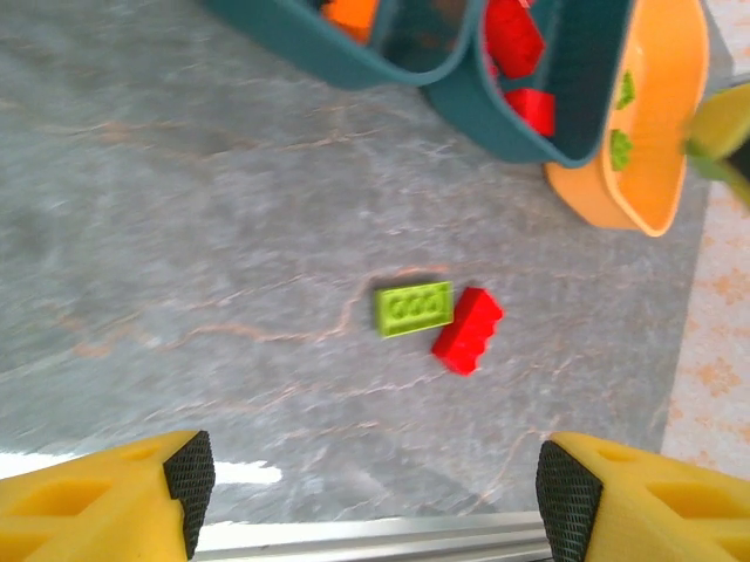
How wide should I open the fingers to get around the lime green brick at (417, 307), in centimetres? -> Somewhere near 3.3 centimetres.
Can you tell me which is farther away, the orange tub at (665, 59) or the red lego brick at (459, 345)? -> The more distant is the orange tub.
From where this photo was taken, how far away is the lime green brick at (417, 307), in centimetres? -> 32.9 centimetres or so.
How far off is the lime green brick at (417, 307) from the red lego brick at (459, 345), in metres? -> About 0.048 metres.
